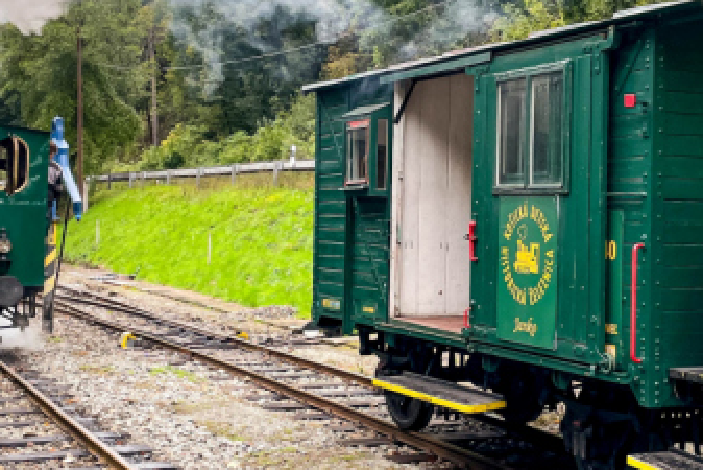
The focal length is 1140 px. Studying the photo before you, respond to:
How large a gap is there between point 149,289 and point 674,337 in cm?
2163

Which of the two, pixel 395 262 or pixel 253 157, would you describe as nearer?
pixel 395 262

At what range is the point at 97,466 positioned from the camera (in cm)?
921

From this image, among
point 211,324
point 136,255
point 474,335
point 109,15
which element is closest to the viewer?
point 474,335

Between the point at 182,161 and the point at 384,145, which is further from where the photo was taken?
the point at 182,161

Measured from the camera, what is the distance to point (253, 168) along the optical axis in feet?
104

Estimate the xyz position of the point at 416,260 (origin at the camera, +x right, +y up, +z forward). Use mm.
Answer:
(577, -219, 10087)

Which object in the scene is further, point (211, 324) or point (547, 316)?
point (211, 324)

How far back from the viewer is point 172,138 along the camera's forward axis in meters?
48.6

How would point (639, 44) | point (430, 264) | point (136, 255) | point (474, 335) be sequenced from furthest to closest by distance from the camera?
point (136, 255)
point (430, 264)
point (474, 335)
point (639, 44)

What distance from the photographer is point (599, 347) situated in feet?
23.3

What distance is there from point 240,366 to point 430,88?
225 inches

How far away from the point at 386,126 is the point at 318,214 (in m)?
1.91

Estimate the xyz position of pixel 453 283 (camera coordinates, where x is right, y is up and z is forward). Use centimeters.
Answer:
(95, -44, 1049)

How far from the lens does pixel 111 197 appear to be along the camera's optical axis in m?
44.3

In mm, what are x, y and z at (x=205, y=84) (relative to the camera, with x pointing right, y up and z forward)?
(-6173, 6376, 48041)

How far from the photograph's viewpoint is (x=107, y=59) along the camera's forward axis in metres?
42.6

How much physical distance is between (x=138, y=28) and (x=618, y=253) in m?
50.8

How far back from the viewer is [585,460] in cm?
792

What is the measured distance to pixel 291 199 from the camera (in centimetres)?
2814

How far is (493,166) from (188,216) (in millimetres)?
26245

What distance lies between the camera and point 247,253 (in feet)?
87.4

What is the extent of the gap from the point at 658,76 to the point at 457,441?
4.37 m
